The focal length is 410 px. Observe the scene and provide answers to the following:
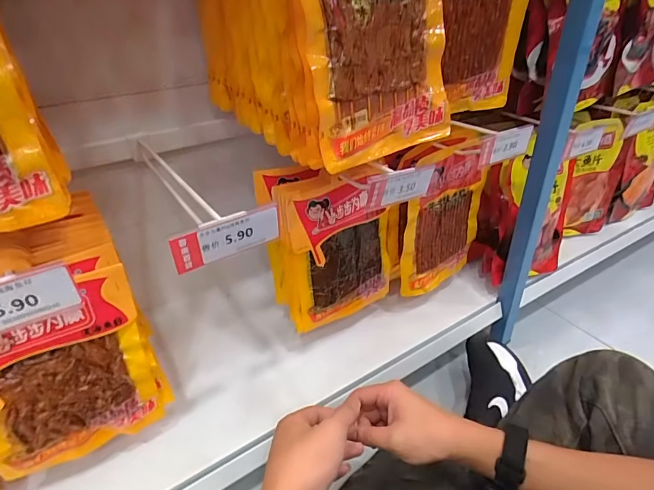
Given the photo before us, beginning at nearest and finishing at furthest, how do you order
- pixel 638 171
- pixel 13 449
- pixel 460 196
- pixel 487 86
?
pixel 13 449
pixel 487 86
pixel 460 196
pixel 638 171

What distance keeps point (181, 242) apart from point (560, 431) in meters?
0.459

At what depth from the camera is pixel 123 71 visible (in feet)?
1.974

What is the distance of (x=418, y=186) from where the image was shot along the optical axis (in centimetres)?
48.2

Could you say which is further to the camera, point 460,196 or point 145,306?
point 145,306

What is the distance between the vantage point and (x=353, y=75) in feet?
1.354

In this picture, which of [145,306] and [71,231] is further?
[145,306]

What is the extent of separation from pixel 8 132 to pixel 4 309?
132 mm

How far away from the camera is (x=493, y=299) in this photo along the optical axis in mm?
765

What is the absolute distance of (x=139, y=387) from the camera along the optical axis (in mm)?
489

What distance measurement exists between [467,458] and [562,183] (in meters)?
0.540

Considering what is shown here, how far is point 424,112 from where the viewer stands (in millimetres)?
481

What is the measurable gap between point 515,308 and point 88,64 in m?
0.812

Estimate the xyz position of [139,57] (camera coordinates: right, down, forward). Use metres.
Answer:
(-0.271, -0.272, 0.613)

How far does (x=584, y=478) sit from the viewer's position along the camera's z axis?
37.2 cm

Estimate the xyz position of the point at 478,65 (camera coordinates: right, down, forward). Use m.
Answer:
(0.215, -0.255, 0.583)

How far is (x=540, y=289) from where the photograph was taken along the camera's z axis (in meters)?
0.820

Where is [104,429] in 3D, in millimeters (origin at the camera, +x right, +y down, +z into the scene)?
(-256, 212, 480)

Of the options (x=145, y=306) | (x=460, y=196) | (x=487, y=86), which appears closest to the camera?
(x=487, y=86)

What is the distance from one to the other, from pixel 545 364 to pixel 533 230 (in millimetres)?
299

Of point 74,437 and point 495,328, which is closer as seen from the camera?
point 74,437

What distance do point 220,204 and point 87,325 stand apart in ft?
1.371

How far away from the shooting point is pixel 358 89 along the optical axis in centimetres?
41.6
